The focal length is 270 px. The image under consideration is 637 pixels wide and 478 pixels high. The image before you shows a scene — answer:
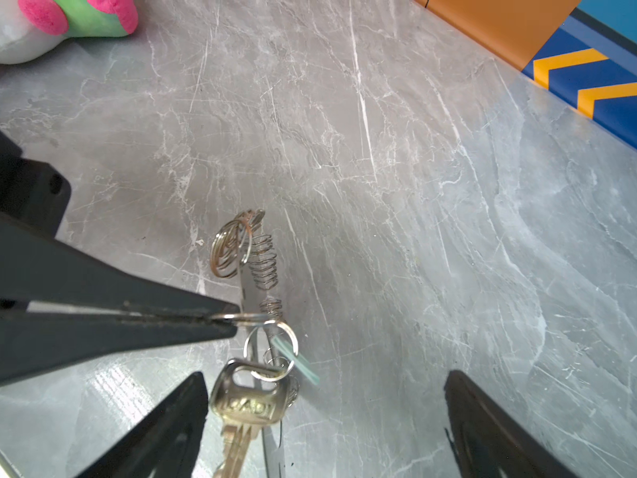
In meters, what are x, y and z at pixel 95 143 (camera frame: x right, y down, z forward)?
(-0.243, -0.098, 0.299)

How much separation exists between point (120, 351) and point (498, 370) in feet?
1.025

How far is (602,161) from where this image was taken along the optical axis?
0.372 metres

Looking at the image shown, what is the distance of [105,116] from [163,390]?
0.935ft

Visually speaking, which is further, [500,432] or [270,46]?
[270,46]

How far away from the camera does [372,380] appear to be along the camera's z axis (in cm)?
24.8

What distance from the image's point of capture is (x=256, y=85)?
1.146 ft

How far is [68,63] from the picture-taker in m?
0.330

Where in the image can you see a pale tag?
(299,363)

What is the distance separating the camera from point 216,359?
0.241 metres

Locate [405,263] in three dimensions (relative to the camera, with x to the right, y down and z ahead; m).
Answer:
(0.095, 0.024, 0.289)

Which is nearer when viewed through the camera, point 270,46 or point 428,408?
point 428,408

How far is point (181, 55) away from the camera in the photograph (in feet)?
1.157

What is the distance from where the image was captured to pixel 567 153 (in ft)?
1.213

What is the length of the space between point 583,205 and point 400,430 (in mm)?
359

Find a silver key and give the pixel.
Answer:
[249,403]

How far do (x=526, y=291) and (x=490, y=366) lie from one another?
93 millimetres

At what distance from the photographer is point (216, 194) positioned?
11.52 inches

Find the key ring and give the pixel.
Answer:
(238, 248)

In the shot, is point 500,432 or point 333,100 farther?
point 333,100
